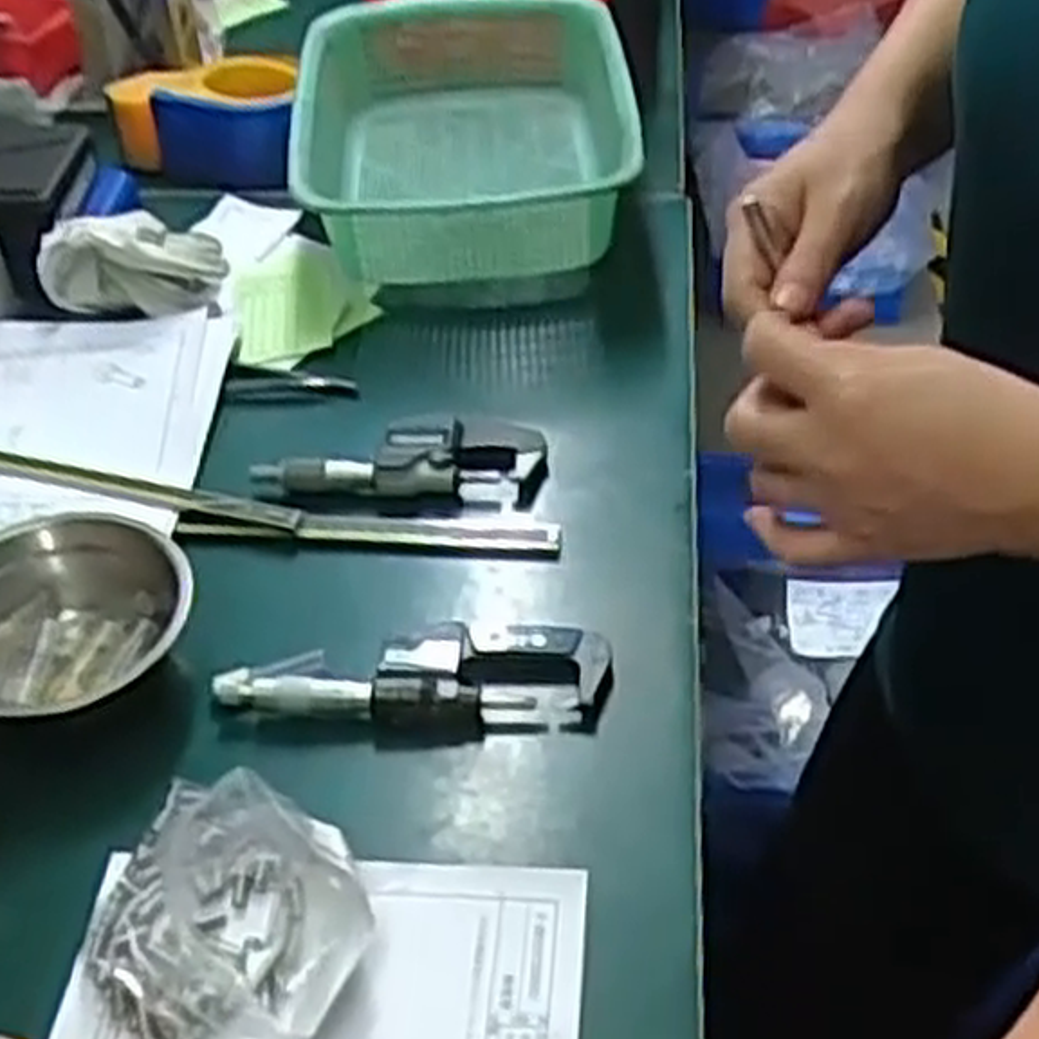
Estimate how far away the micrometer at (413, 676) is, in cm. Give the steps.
Edges: (216, 676), (613, 683)
Physical span ~ 19.1 cm
Apparent span = sqrt((613 - 216)**2 + (683 - 676)**2) = 397 px
Focal length ~ 1420 px
Depth = focal length * physical span / apparent span = 1420 * 19.1 / 397 = 68.3 cm
